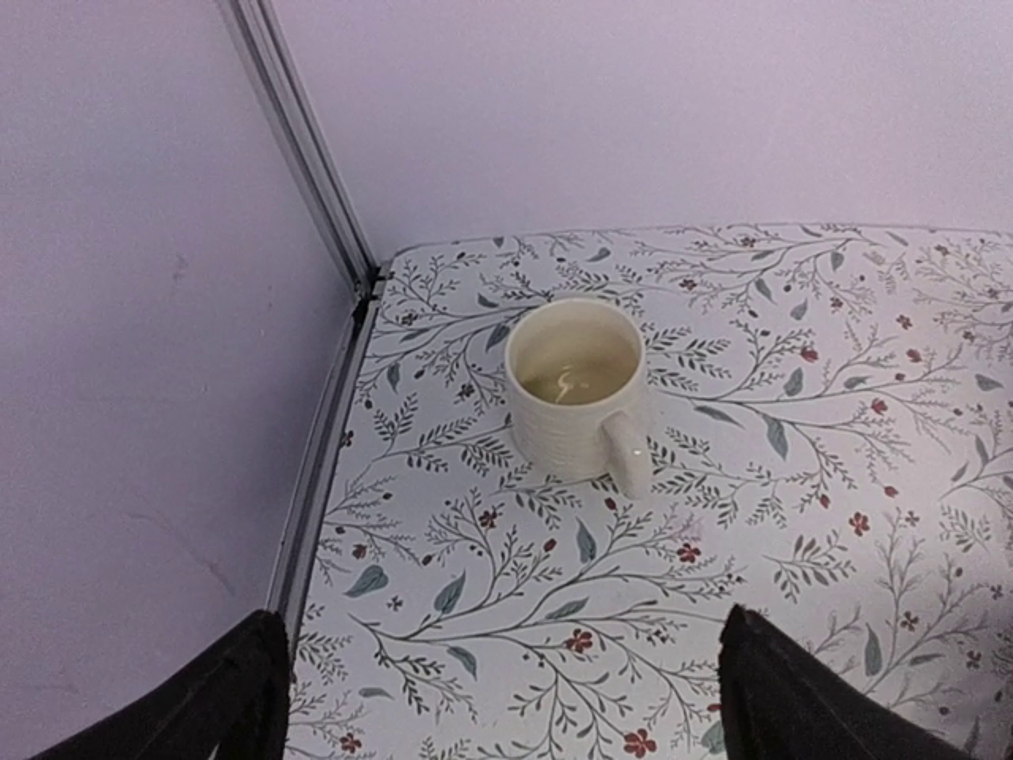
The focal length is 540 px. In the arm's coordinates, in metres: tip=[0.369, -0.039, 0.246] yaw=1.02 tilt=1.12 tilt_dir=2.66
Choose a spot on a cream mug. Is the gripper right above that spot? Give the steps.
Cream mug: pixel (575, 349)
Going straight down, the gripper lands at: (563, 705)
Gap right in the picture ≈ 0.023 m
Gap up in the picture ≈ 0.235 m
Picture right, in the arm's axes = (cos(yaw), sin(yaw)) = (cos(1.02), sin(1.02)) = (0.523, 0.852)
Picture up, in the arm's axes = (-sin(yaw), cos(yaw)) = (-0.852, 0.523)
Move = gap right × picture right + gap up × picture up = 0.023 × (0.523, 0.852) + 0.235 × (-0.852, 0.523) = (-0.188, 0.143) m
New position = tip + move = (0.369, -0.039) + (-0.188, 0.143) = (0.181, 0.104) m
Distance to move = √((-0.188)² + 0.143²) = 0.236 m
Lined up (within 0.02 m)? 0.236 ≥ 0.02, so no
